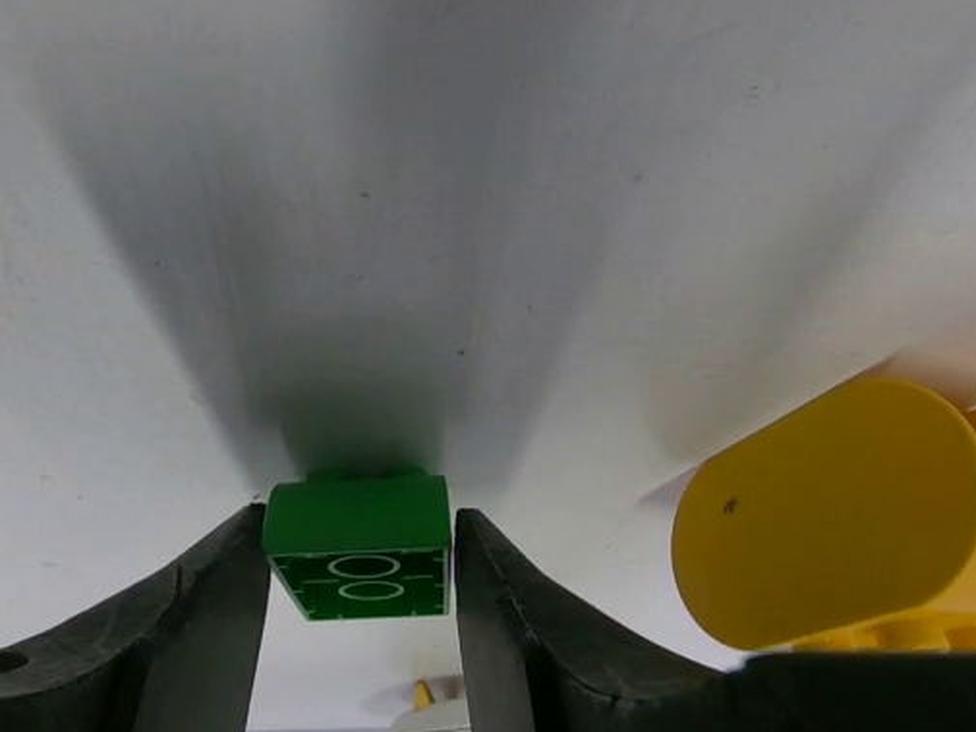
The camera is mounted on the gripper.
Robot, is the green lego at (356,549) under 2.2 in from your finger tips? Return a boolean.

True

